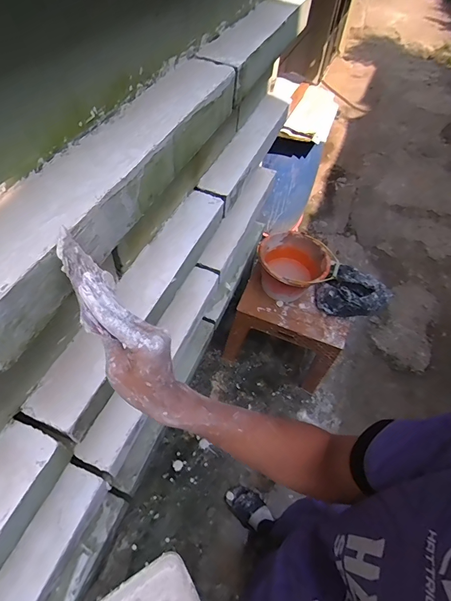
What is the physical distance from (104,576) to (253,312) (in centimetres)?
108.2

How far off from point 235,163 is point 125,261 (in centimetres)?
44.5

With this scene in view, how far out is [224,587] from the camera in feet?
4.000

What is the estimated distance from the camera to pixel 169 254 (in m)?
0.714

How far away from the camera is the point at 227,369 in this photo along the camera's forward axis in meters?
1.738

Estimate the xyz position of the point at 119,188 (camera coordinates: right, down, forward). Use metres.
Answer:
(-0.124, -0.131, 0.400)

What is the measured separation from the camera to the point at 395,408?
1.642 meters

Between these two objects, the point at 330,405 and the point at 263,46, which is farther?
the point at 330,405

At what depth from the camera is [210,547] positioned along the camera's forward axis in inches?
50.97

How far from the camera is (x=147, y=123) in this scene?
0.473m

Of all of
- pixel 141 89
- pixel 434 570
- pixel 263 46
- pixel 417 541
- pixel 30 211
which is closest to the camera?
pixel 434 570

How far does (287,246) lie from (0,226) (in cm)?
122.5

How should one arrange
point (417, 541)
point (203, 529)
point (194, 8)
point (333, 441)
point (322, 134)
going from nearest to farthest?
point (417, 541) < point (333, 441) < point (194, 8) < point (203, 529) < point (322, 134)

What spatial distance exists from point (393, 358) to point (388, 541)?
66.80 inches

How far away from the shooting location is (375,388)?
5.592ft

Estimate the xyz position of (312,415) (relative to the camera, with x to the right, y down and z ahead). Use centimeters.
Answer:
(41.3, 54.6, 161.9)

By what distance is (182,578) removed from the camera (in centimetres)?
45.2

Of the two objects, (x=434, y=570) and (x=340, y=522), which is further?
(x=340, y=522)

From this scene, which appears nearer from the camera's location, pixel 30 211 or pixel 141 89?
pixel 30 211

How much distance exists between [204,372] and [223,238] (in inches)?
28.36

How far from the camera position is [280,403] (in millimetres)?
1634

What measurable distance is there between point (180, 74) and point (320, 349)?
3.586ft

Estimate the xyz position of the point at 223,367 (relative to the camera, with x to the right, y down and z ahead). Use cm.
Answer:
(-1.0, 34.2, 173.6)
